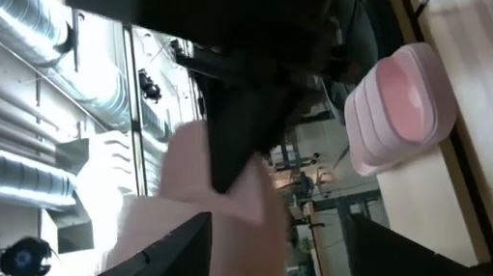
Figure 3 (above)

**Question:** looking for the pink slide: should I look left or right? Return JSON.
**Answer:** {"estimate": "right"}

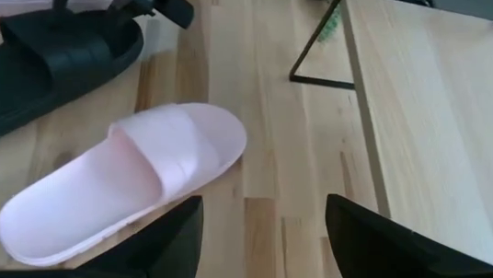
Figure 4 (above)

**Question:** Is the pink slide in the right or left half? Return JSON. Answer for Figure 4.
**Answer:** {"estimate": "left"}

